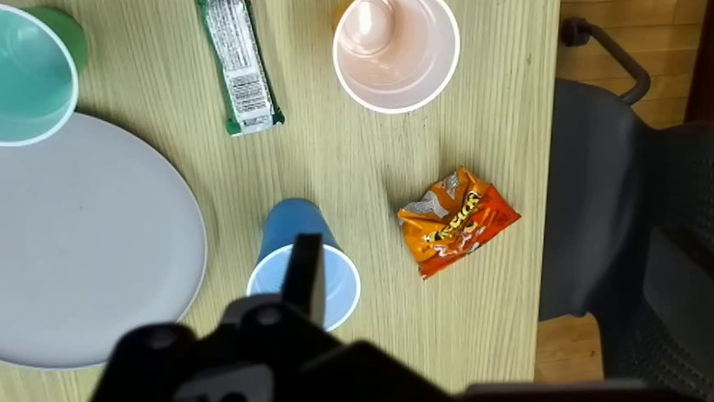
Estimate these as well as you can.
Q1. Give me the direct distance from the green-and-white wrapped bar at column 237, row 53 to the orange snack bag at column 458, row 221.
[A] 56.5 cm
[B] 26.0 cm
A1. B

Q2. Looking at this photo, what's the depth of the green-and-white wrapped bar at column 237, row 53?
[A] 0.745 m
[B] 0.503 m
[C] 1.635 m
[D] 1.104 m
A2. B

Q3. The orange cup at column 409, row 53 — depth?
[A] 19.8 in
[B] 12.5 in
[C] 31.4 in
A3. A

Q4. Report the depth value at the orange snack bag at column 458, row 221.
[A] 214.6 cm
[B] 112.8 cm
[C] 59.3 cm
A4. C

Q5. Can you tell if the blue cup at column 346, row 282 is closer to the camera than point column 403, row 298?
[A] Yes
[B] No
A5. A

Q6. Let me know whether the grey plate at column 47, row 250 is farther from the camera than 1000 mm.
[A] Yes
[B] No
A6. B

